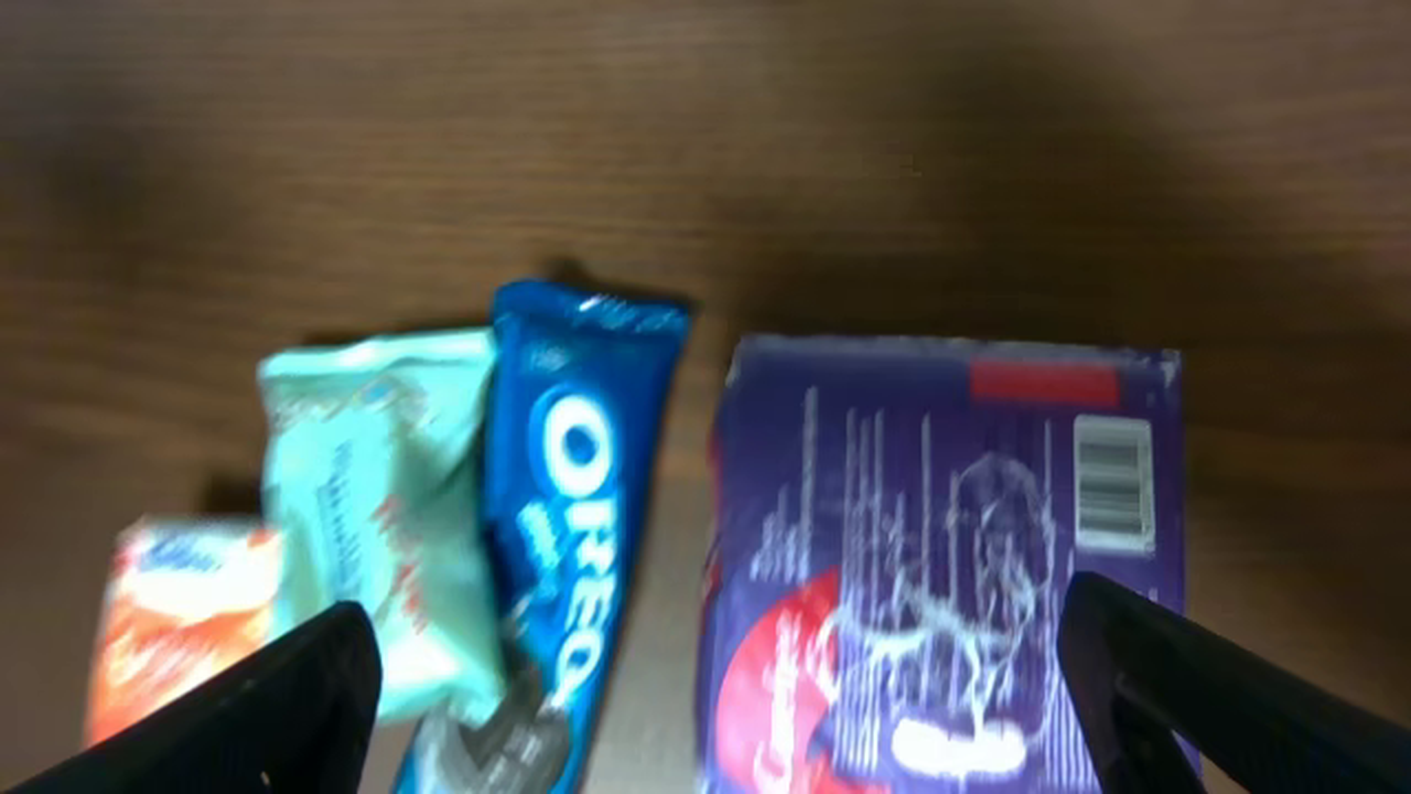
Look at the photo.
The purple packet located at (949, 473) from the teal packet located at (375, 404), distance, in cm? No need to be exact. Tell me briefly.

Straight-line distance, the purple packet located at (949, 473) to the teal packet located at (375, 404): 17 cm.

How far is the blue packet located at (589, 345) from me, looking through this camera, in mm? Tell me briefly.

The camera is separated from the blue packet located at (589, 345) by 220 mm.

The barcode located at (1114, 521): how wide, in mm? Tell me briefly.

For the barcode located at (1114, 521), the width is 18 mm.

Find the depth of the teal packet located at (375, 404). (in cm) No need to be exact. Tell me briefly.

In camera coordinates, the teal packet located at (375, 404) has a depth of 22 cm.

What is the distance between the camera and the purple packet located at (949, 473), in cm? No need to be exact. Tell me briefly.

The distance between the lens and the purple packet located at (949, 473) is 18 cm.

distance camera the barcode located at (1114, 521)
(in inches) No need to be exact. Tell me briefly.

From the lens, the barcode located at (1114, 521) is about 7 in away.

